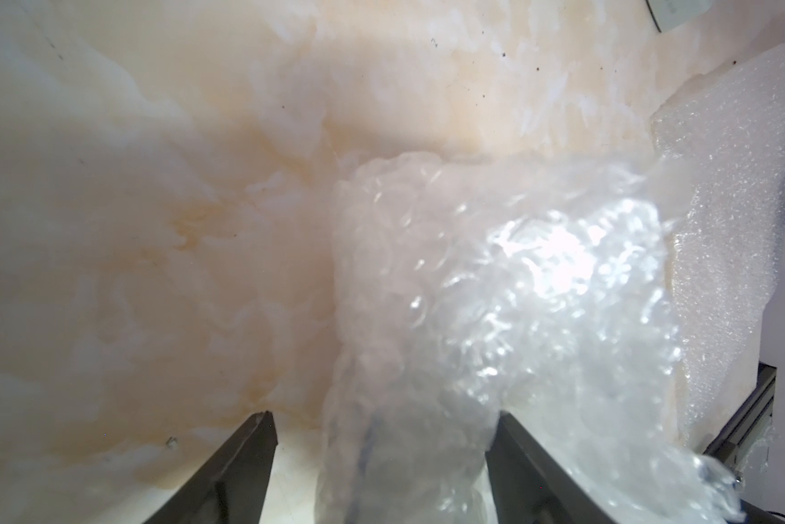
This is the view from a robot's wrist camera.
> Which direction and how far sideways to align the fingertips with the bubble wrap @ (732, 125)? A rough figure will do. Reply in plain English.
The left/right displacement of the bubble wrap @ (732, 125) relative to the tool tip is 0.35 m to the right.
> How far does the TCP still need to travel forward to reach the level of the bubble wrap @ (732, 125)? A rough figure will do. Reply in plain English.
For the fingertips to be even with the bubble wrap @ (732, 125), the arm must advance 0.25 m.
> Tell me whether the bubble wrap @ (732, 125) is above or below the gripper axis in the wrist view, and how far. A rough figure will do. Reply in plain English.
In the end effector frame, the vertical misalignment between the approach axis and the bubble wrap @ (732, 125) is 0.07 m up.
